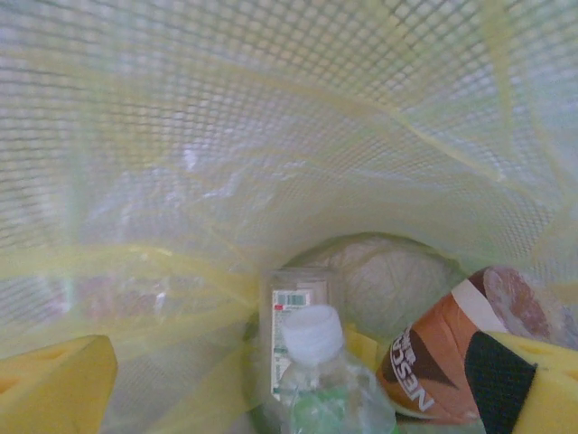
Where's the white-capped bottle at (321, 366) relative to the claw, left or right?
right
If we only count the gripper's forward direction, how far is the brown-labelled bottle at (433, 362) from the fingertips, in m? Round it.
Something like 0.06 m.
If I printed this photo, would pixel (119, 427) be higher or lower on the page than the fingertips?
Pixel (119, 427) is lower in the photo.
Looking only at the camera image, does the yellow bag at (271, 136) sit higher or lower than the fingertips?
In the camera image, the yellow bag at (271, 136) appears higher than the fingertips.
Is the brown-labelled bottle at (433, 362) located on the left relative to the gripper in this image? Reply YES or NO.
NO
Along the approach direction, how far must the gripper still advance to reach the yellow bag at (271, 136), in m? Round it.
Approximately 0.05 m.
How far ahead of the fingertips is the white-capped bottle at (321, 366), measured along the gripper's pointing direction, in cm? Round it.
Close to 6 cm.
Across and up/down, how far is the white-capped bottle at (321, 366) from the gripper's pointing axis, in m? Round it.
Shift 0.02 m to the right and 0.08 m down.
